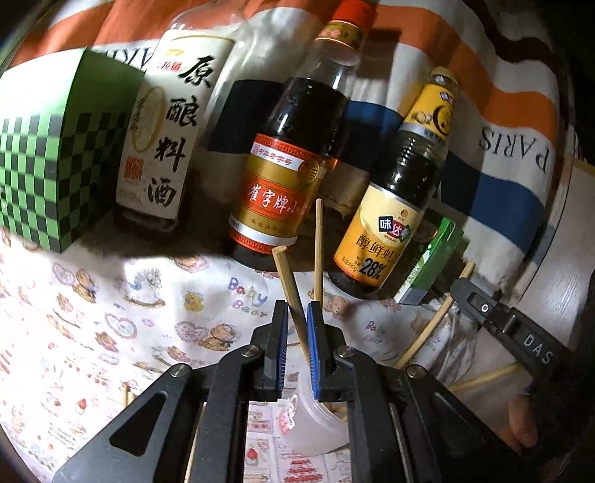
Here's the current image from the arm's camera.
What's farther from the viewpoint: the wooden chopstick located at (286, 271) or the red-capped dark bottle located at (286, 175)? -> The red-capped dark bottle is the farther one.
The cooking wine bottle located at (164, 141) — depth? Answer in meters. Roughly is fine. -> It's about 0.12 meters away.
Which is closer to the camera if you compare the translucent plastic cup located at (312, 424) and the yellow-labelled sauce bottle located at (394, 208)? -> Should be the translucent plastic cup.
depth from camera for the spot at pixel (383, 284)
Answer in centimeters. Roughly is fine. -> Approximately 24 centimeters.
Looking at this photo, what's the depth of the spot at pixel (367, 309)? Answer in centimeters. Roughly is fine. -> Around 20 centimeters.
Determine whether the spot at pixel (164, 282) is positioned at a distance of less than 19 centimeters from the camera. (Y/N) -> Y
